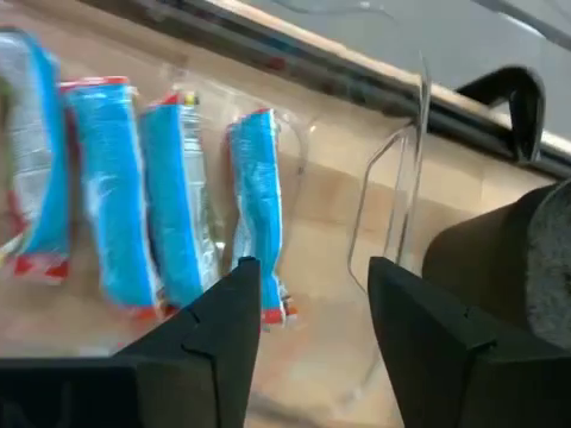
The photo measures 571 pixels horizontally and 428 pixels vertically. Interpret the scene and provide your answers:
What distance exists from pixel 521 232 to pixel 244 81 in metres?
0.19

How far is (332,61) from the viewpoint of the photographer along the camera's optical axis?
283 millimetres

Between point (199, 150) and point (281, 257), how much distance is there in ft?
0.28

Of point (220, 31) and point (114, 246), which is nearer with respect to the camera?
point (114, 246)

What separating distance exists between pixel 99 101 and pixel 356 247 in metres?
0.18

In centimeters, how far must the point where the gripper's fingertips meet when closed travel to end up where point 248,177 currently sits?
13.8

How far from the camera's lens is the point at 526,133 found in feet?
0.97

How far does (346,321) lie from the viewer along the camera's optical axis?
26.3cm

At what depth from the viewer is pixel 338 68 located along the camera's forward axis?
0.29 m

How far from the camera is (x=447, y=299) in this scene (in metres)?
0.08

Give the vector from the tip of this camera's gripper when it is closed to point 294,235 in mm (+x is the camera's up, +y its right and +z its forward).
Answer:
(4, -6, 149)

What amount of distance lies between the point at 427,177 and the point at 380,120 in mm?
59

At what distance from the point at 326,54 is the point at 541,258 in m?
0.19

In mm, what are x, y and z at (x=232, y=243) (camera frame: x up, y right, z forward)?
(-18, -33, 241)

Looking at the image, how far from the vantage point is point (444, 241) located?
0.28 m

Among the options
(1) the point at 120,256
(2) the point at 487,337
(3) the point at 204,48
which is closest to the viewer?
(2) the point at 487,337

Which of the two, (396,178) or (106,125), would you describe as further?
(396,178)

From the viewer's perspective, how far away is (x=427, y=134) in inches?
12.15

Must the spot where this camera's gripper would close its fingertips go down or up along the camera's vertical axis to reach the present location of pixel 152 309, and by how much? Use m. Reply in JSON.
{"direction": "down", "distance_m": 0.029}

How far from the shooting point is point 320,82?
0.924 ft

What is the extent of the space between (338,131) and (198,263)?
0.475 feet

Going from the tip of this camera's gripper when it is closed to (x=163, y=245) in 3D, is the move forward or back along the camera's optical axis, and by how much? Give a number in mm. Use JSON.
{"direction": "forward", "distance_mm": 91}

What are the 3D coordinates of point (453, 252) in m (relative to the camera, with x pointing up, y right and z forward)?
(-0.026, 0.114, 0.259)

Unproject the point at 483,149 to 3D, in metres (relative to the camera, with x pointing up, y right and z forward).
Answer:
(0.055, 0.167, 0.322)

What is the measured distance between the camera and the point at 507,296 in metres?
0.20

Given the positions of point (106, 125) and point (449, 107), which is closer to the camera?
point (106, 125)

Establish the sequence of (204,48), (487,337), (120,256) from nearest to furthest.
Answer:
(487,337) < (120,256) < (204,48)
